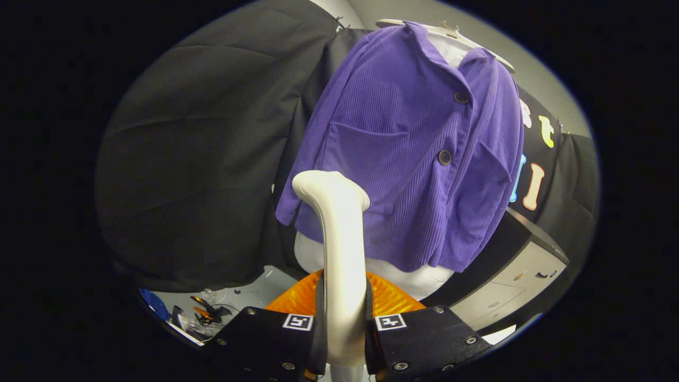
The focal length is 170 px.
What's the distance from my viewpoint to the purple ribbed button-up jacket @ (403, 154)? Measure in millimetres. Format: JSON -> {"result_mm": 230}
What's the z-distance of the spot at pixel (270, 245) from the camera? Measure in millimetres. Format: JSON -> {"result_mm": 1016}
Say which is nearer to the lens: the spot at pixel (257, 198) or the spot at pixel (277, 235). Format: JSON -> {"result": "spot at pixel (257, 198)"}
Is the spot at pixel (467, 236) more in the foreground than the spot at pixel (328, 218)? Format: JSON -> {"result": false}
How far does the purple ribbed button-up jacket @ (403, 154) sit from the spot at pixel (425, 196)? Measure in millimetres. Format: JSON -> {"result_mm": 75}
